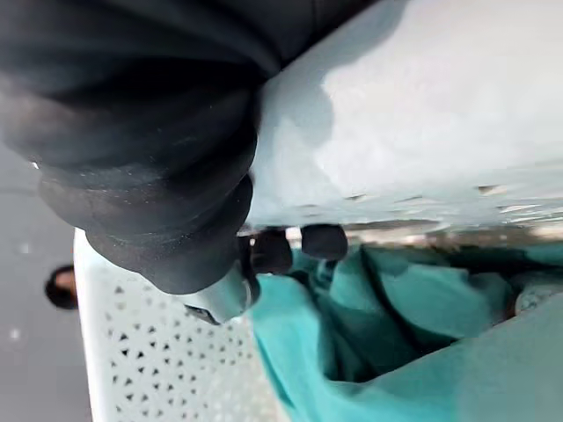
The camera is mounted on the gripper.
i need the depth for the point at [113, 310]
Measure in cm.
About 15.7 cm.
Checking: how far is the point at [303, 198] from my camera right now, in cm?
About 7.2 cm.
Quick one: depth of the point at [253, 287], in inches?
About 4.1 in.
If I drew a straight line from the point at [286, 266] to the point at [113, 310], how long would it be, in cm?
About 11.2 cm.
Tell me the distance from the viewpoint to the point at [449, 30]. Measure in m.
About 0.039 m.
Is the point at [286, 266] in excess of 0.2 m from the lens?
Nope.
